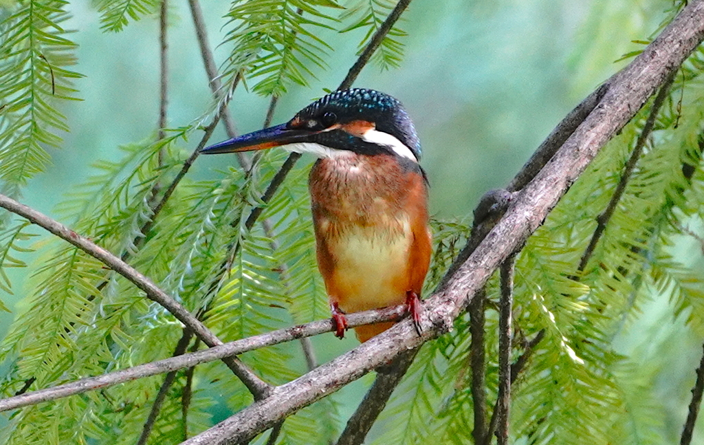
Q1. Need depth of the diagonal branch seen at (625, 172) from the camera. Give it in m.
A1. 0.466 meters

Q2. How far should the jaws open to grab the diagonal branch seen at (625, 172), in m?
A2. 0.003 meters

